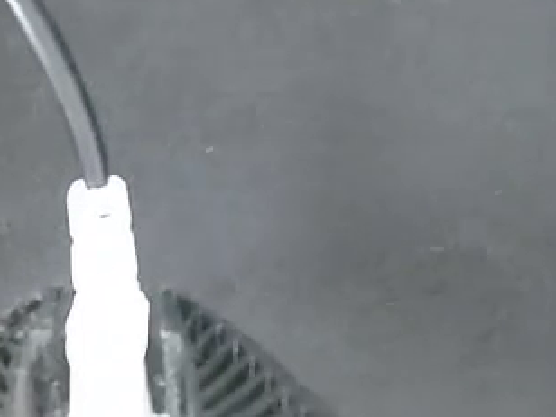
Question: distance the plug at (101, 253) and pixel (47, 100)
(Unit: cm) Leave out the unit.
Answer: 7.0

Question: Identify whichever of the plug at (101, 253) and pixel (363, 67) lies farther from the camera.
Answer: pixel (363, 67)

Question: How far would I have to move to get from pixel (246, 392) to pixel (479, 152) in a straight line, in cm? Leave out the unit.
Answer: 10.8

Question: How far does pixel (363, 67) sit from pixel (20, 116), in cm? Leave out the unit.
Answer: 7.7

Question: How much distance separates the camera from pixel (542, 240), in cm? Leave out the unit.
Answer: 20.4

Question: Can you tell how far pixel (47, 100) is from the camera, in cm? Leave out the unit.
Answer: 17.5

